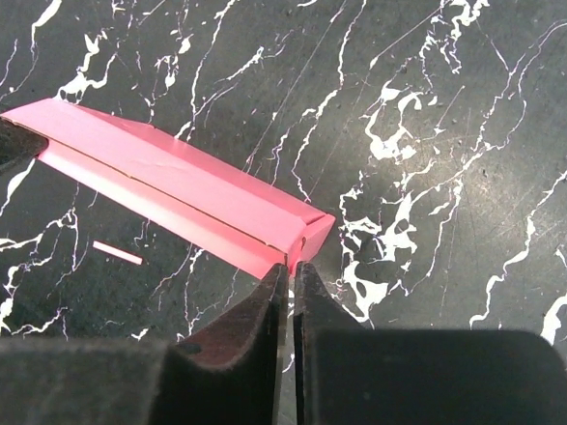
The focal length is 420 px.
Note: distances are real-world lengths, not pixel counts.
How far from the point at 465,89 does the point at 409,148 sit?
4.3 centimetres

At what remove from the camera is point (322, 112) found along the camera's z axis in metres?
0.24

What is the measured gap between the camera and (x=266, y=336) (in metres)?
0.09

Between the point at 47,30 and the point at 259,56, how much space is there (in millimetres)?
141

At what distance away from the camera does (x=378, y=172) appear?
0.23 metres

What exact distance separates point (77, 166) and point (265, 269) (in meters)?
0.09

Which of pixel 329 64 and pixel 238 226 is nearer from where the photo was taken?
pixel 238 226

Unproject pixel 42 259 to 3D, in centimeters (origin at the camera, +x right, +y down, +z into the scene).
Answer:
(-16.0, 3.1, 28.8)

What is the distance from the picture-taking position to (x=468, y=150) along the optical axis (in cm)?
22.2

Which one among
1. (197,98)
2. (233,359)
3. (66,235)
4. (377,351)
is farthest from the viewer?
(66,235)

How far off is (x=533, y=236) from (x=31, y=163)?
0.31m

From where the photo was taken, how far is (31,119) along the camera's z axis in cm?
17.8

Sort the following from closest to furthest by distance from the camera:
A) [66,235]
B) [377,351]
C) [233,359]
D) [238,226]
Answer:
[377,351], [233,359], [238,226], [66,235]

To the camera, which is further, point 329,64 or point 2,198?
point 2,198

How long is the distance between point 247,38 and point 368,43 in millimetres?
70

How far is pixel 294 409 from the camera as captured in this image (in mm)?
255

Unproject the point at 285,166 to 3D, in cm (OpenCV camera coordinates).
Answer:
(0.2, -2.7, 24.6)

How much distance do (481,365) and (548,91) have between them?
23.1 cm

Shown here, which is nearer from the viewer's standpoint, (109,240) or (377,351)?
(377,351)

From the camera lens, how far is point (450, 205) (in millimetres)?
226

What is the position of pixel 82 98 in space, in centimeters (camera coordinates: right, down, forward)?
(-12.6, -7.2, 27.4)

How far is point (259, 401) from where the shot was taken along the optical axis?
80 mm

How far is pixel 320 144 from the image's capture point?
0.790 ft
